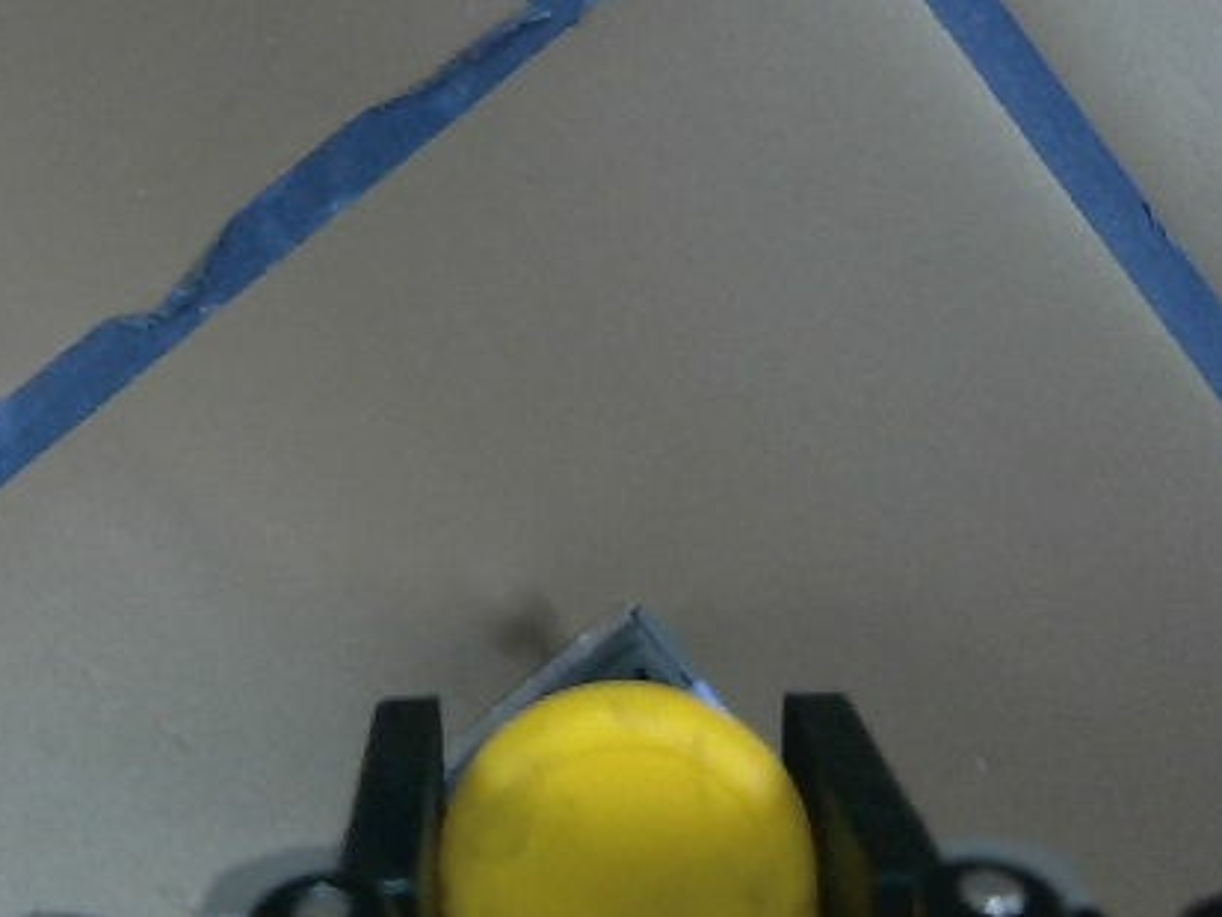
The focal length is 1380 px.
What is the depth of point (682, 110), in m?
0.21
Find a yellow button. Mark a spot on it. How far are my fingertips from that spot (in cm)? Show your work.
Where the fingertips would meet: at (610, 779), depth ≈ 16.0 cm
Yellow button: at (622, 877), depth ≈ 13.3 cm
Ahead = object depth - fingertip depth = 13.3 - 16.0 = -2.7 cm
Right of the fingertips ≈ -0.1 cm
Down from the fingertips ≈ 0.0 cm
Total distance = √(ahead² + right² + down²) = √((-2.7)² + (-0.1)² + 0.0²) = 2.7 cm
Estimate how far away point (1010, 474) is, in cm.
22.4
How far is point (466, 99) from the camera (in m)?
0.21
